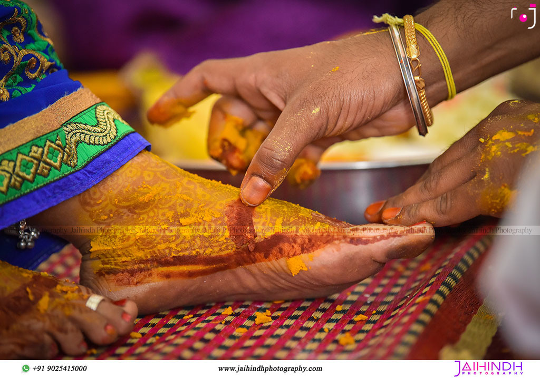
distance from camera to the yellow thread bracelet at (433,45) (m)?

0.36 metres.

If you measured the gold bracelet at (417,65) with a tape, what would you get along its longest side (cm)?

7 centimetres.

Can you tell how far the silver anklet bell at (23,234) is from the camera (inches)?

13 inches.

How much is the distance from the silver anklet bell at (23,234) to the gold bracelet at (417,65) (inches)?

9 inches.

